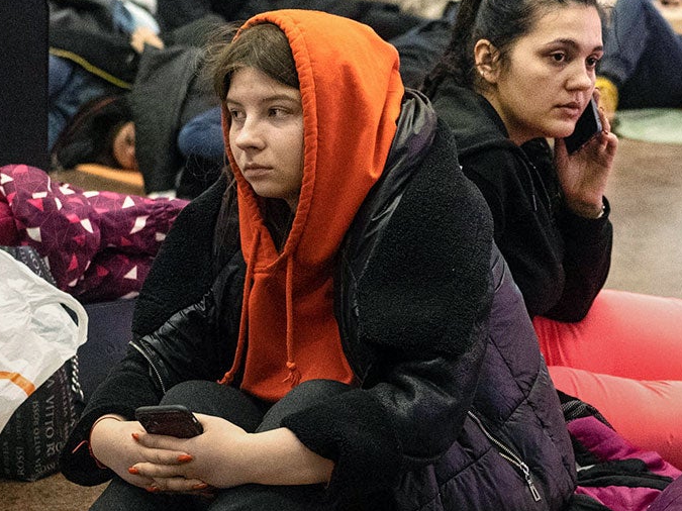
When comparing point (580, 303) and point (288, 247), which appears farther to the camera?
point (580, 303)

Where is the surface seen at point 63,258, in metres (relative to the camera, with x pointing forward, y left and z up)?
(3.75, 0.55, 0.00)

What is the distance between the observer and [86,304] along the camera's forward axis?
3852 mm

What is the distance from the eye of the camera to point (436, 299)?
2552 millimetres

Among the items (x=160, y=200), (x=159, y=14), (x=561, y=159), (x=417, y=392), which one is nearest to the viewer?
(x=417, y=392)

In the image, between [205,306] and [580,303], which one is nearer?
[205,306]

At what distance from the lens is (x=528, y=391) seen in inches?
110

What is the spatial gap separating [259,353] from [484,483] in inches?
15.7

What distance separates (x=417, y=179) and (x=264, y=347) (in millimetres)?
385

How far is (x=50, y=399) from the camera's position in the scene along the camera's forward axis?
3571 millimetres

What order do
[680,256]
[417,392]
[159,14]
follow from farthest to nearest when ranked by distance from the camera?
1. [159,14]
2. [680,256]
3. [417,392]

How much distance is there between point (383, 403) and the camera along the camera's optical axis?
251cm

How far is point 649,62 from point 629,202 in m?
1.95

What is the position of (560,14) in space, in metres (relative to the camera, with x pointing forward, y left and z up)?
(3.11, -0.38, 0.42)

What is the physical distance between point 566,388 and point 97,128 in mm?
3949

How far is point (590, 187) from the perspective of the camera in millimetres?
3276

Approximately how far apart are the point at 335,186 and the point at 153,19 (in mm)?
5914

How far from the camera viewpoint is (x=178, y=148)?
5925 millimetres

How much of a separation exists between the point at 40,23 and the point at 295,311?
1808mm

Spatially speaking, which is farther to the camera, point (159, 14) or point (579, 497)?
point (159, 14)

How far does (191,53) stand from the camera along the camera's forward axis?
6130 mm

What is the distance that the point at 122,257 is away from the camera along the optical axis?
3.88m

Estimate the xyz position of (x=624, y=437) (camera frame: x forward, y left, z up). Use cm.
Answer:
(321, -50, -33)
